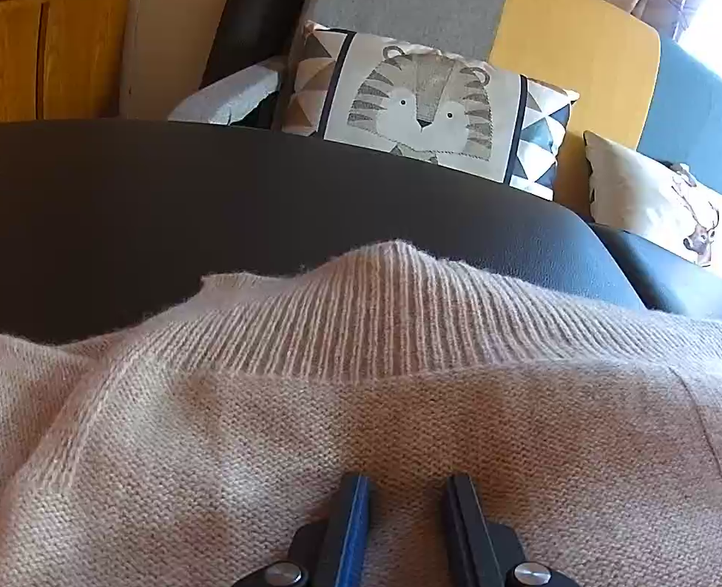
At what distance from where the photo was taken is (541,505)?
10.9cm

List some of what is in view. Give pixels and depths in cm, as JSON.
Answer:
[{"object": "black padded desk", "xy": [116, 205], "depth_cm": 24.9}, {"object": "beige sweater", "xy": [486, 442], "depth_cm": 12.4}]

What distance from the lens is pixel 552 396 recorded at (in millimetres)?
136

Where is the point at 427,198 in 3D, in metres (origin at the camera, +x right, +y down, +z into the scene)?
(0.049, -0.072, 0.338)

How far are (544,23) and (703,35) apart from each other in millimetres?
687

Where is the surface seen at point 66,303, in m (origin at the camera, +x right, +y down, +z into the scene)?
(-0.132, -0.001, 0.174)

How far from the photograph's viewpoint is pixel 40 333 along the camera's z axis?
15.6 centimetres

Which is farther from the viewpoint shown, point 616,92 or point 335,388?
point 616,92

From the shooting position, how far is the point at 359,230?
10.71 inches

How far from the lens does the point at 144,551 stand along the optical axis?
3.65 inches

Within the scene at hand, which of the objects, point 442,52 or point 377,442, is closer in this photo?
point 377,442

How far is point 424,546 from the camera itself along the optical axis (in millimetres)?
101

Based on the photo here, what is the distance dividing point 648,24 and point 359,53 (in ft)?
2.482

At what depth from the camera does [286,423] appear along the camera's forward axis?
13.0 centimetres

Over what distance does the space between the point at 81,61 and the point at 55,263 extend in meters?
1.005

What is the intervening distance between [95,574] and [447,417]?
0.110 metres

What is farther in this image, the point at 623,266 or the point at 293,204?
the point at 623,266

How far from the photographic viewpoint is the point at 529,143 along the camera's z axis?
0.746 m
